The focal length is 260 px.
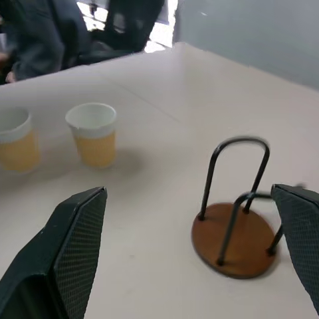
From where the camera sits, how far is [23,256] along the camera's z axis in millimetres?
64

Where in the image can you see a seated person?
(44, 33)

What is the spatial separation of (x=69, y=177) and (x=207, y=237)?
216mm

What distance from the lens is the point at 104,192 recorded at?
0.10m

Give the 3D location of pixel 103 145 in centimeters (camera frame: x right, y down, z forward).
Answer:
(-8.2, -2.1, 39.1)

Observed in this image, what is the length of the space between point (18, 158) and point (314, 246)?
399 millimetres

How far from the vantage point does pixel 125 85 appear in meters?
0.65

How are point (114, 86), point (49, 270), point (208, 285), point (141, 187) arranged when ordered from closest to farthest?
point (49, 270) → point (208, 285) → point (141, 187) → point (114, 86)

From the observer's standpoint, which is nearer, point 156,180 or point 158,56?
point 156,180

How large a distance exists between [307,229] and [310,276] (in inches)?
0.54

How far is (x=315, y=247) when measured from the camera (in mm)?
75

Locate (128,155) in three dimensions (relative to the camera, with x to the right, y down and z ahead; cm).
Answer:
(-5.0, -0.6, 43.2)

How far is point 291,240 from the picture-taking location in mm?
90

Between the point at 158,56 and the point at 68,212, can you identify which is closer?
the point at 68,212

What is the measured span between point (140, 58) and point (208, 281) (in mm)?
684

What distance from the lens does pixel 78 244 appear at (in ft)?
0.24

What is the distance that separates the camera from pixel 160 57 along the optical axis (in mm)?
808

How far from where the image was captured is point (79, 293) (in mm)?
72

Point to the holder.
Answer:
(237, 230)
